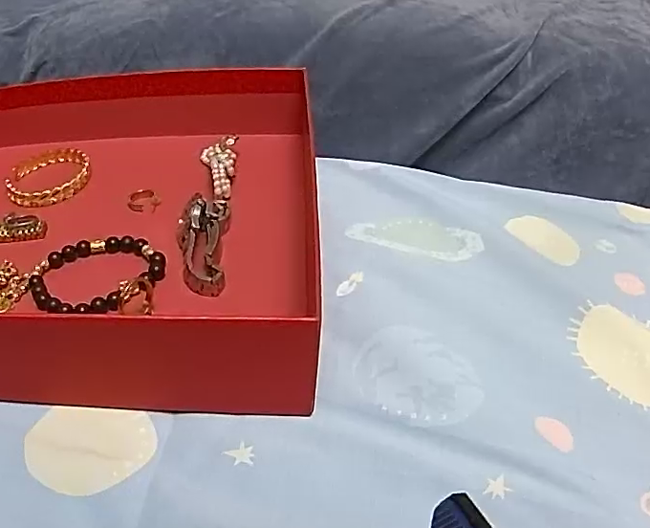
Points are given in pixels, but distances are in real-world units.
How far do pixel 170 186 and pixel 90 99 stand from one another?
0.324 feet

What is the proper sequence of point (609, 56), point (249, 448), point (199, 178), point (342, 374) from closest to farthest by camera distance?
point (249, 448)
point (342, 374)
point (199, 178)
point (609, 56)

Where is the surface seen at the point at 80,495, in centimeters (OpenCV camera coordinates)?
(-8.3, 8.0, 18.0)

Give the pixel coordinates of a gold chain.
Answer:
[3, 288]

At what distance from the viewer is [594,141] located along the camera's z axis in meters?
0.754

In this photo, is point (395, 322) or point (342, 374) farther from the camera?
point (395, 322)

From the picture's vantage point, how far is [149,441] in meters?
0.202

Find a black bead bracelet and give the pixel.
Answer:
(98, 279)

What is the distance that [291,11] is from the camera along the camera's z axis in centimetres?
72.8

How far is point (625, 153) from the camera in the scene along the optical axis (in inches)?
29.74

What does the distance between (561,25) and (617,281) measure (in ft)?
2.006

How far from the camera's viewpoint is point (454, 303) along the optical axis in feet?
0.890

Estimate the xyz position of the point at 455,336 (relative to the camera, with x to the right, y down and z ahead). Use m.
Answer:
(0.058, 0.030, 0.255)

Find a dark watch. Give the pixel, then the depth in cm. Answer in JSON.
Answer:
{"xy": [203, 246], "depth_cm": 28.9}

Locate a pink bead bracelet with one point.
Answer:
[220, 165]

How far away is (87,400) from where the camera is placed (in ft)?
0.680

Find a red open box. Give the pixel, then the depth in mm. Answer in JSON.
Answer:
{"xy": [65, 365], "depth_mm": 194}

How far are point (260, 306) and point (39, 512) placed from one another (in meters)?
0.131

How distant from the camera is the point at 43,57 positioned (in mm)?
724

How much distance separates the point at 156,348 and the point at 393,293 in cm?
12.2

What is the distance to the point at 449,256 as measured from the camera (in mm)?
300

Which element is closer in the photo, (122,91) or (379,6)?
(122,91)

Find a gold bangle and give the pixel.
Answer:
[48, 176]
